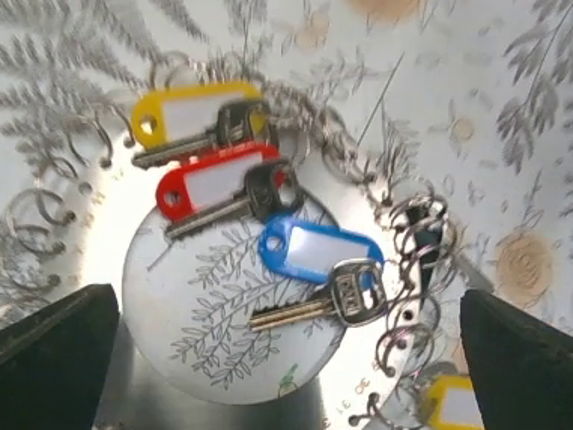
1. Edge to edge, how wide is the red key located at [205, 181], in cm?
1.7cm
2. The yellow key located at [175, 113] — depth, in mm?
210mm
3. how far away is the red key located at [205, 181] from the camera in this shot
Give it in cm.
21.6cm
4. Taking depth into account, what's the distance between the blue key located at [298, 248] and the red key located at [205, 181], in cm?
4.4cm
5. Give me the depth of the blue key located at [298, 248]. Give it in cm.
22.6cm
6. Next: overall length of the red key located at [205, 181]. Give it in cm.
4.8cm
